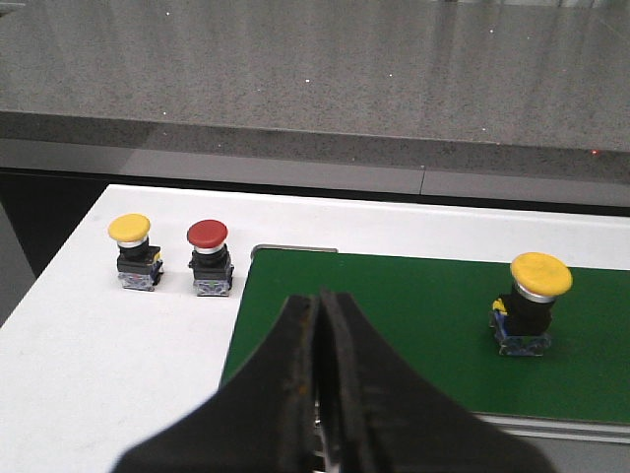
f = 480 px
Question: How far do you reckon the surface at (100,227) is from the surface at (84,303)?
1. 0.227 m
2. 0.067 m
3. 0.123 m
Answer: 3. 0.123 m

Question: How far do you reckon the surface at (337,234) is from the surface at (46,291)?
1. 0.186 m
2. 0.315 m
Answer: 2. 0.315 m

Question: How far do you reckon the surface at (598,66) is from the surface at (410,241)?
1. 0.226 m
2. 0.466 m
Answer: 2. 0.466 m

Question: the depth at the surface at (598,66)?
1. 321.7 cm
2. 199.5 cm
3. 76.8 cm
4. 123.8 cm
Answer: 3. 76.8 cm

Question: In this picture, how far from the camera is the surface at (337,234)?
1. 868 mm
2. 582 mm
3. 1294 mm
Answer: 2. 582 mm

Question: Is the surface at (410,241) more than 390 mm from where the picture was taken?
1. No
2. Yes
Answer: 2. Yes

